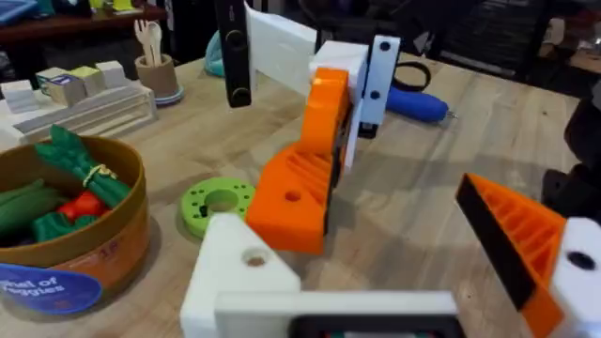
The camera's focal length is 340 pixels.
The range offset of the blue screwdriver @ x=418, y=104 beyond the bucket @ x=66, y=221 is 31.6 centimetres.
In the comparison between the bare white holder @ x=236, y=273 and the green disc @ x=218, y=201, the closer to the camera is the bare white holder.
Of the surface at x=159, y=137 and the surface at x=433, y=205, the one sitting further away is the surface at x=159, y=137.
Of the two, the surface at x=423, y=254 and the surface at x=392, y=155, the one nearest the camera is the surface at x=423, y=254.
Between the surface at x=134, y=311 and the surface at x=231, y=209, the object deeper in the scene is the surface at x=231, y=209.
The 3D distance between the bare white holder @ x=236, y=273 and the green disc @ x=218, y=201 comes to 30.5 centimetres.
